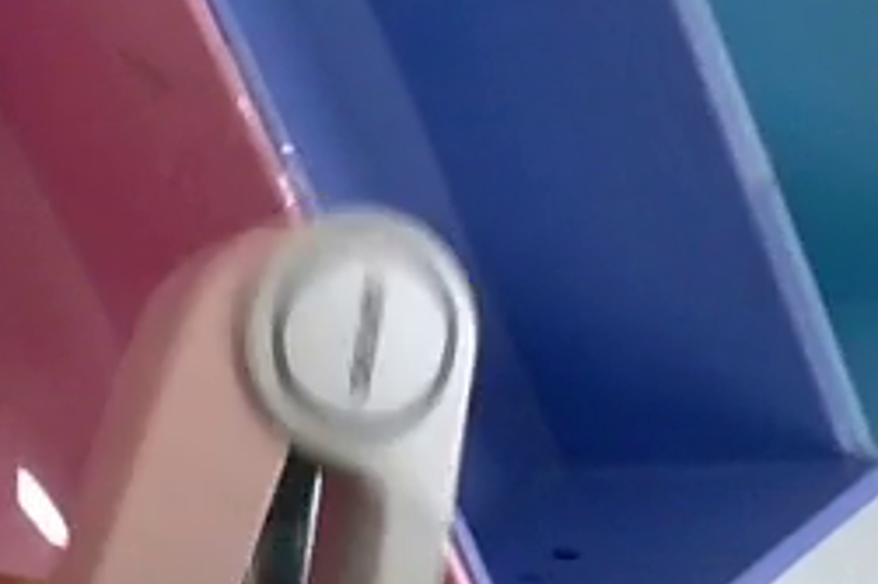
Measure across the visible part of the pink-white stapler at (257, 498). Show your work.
True size ≈ 3.5 cm
Endpoints: (89, 464), (446, 537)
Size in the image = √((446 - 89)² + (537 - 464)²) = 364 px
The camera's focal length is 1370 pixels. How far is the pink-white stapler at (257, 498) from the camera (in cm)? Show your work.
Depth = focal length · true size / size in the image = 1370 · 3.5 / 364 = 13.2 cm
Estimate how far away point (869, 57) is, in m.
0.258
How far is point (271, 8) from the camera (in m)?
0.245
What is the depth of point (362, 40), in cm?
25.3
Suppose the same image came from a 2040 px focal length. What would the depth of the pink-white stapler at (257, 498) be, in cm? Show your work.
Depth = focal length · true size / size in the image = 2040 · 3.5 / 364 = 19.6 cm
